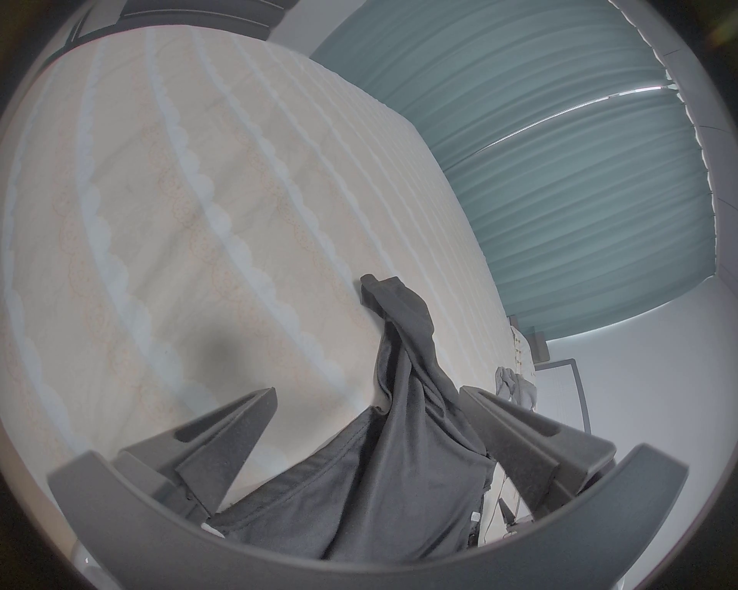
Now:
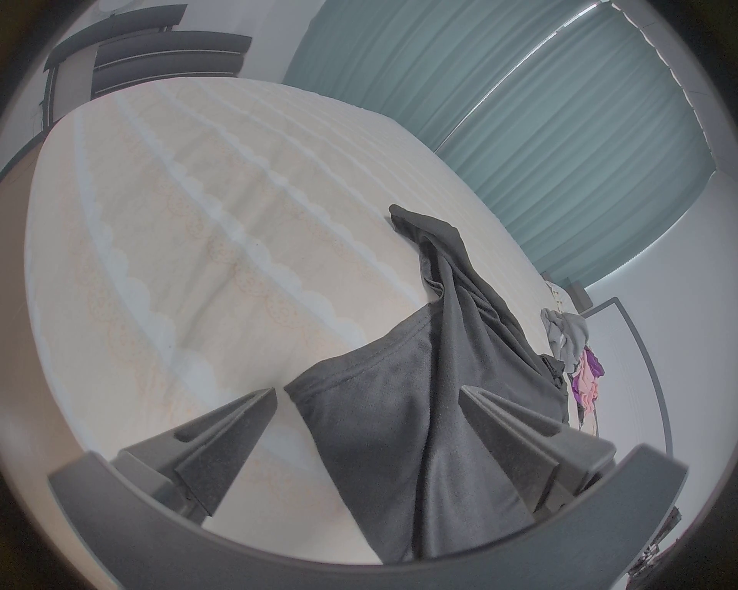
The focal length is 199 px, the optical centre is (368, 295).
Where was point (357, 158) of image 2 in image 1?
[349, 179]
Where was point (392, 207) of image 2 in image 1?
[365, 277]
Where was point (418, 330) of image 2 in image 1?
[349, 448]
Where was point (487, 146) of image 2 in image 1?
[498, 181]
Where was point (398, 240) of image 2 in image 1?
[361, 319]
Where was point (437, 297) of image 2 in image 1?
[384, 400]
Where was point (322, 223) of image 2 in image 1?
[262, 305]
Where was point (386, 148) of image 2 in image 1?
[392, 165]
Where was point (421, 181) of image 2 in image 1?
[418, 216]
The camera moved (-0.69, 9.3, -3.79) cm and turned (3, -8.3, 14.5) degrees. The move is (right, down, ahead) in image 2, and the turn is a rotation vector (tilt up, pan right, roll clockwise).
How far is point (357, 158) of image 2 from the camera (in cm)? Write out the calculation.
Same point in image 1: (349, 179)
Lens distortion: too large to triangulate
Depth ~ 28.9 cm
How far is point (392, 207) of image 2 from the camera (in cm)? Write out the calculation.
Same point in image 1: (365, 277)
Lens distortion: small
Without the rotation = (365, 277) rotated by (-3, 8.3, -14.5) degrees = (390, 285)
Disparity in y = 285 - 207 = 78 px
Pixels from centre = 285 - 295 = -10 px
Depth = (focal length * move down - pixels from centre * move ahead) / disparity = (199 * 9.3 - (-10) * (-3.79)) / 78 = (1850.7 - 37.9) / 78 = 1812.8 / 78 = 23.2 cm
